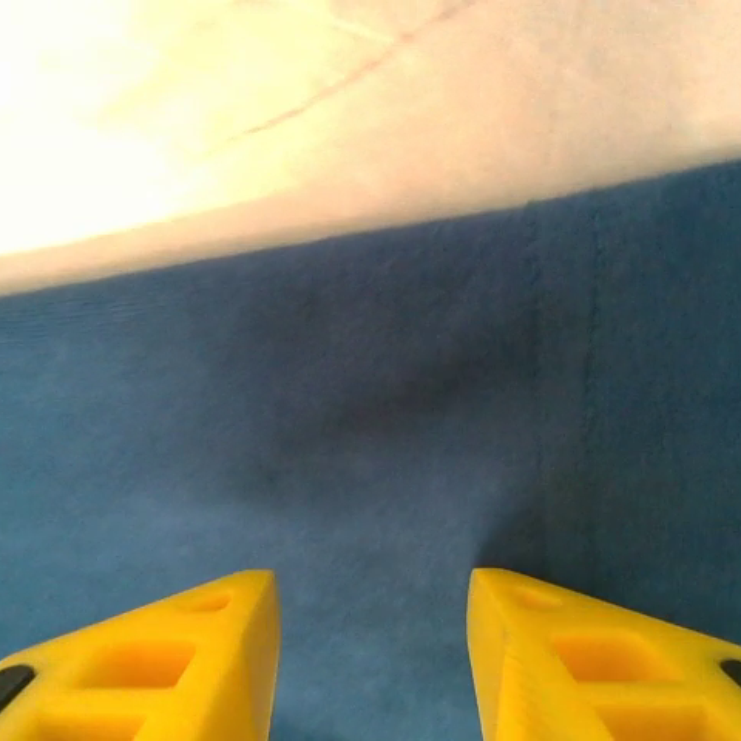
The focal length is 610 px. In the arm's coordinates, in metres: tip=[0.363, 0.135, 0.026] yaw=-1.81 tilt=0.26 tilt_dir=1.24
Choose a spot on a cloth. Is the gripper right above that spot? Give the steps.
Cloth: at (539, 389)
Spot straight below the gripper: (388, 549)
Gap right in the picture ≈ 0.021 m
Gap up in the picture ≈ 0.034 m
Picture right, in the arm's axes = (cos(yaw), sin(yaw)) = (cos(-1.81), sin(-1.81)) = (-0.237, -0.972)
Picture up, in the arm's axes = (-sin(yaw), cos(yaw)) = (0.972, -0.237)
Move = gap right × picture right + gap up × picture up = 0.021 × (-0.237, -0.972) + 0.034 × (0.972, -0.237) = (0.028, -0.028) m
Goal = tip + move = (0.363, 0.135) + (0.028, -0.028) = (0.391, 0.107) m
Distance to move = √(0.028² + (-0.028)²) = 0.040 m
Lined up (within 0.02 m)? 0.040 ≥ 0.02, so no
